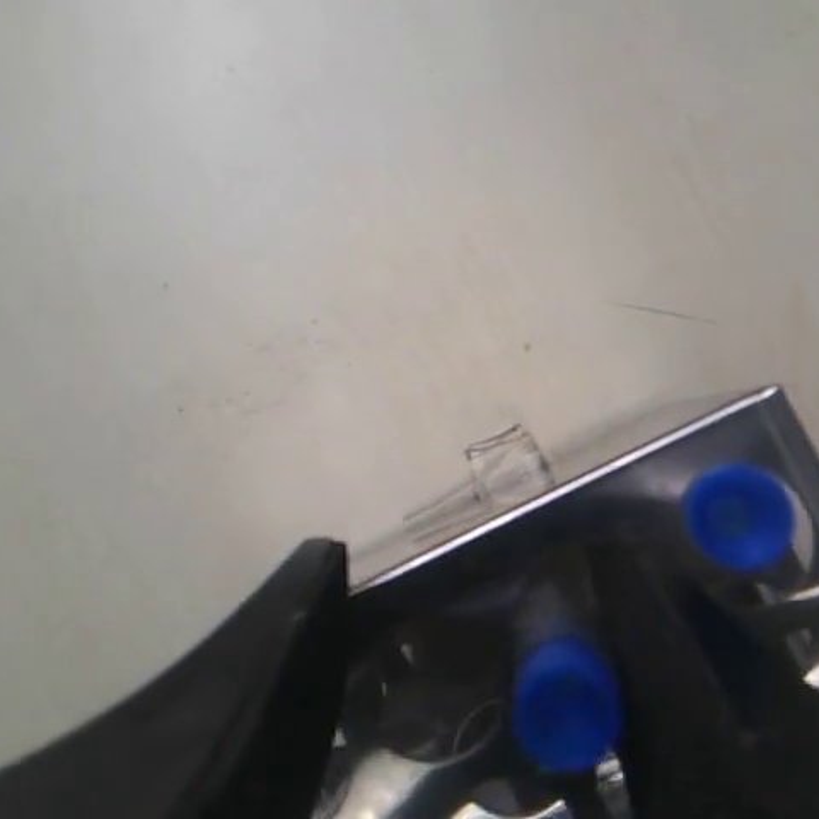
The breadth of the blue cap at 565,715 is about 1 centimeter.
